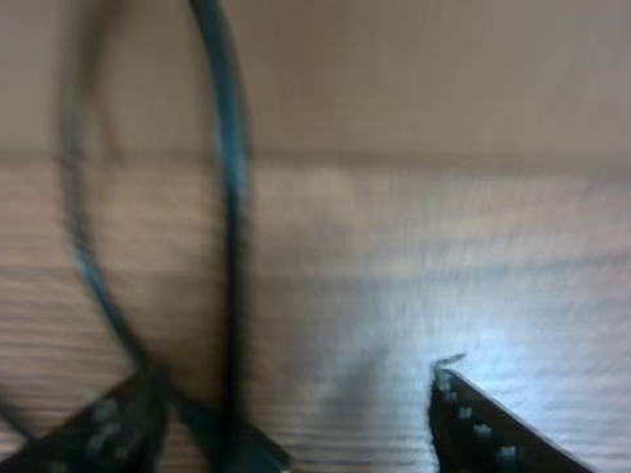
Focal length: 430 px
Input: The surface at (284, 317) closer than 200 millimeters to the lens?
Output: yes
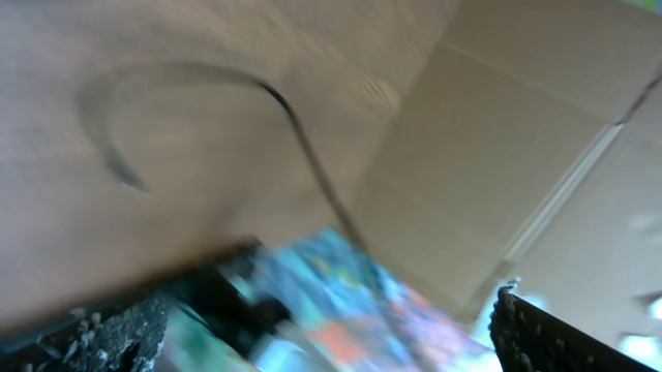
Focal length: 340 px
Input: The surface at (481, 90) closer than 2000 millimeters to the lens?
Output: yes
